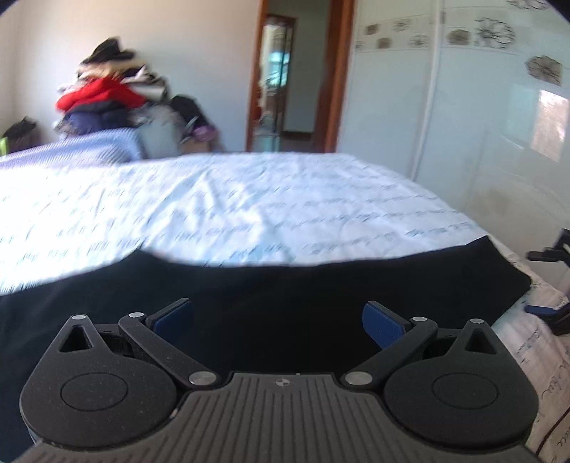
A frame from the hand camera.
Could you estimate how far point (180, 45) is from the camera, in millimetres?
1865 mm
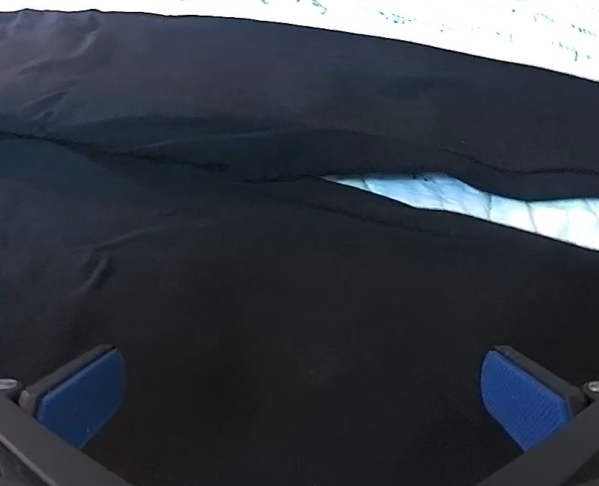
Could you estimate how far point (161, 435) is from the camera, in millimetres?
185 mm
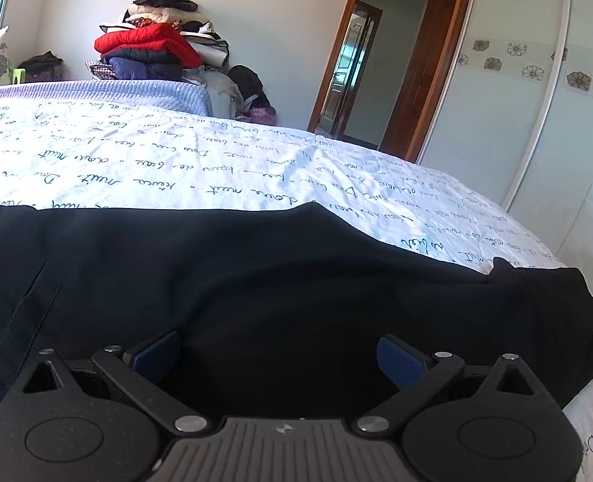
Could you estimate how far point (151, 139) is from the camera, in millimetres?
396 mm
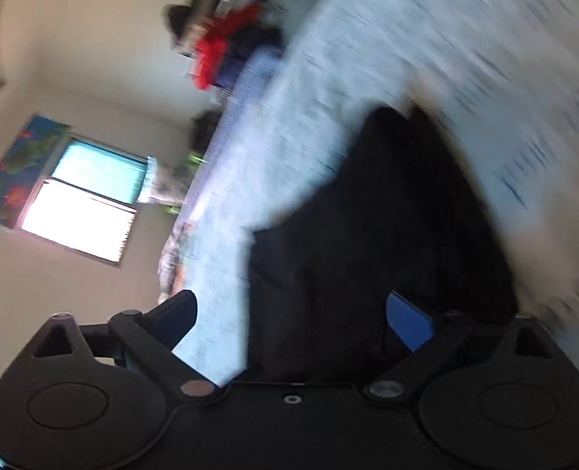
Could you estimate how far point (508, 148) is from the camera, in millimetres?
124 mm
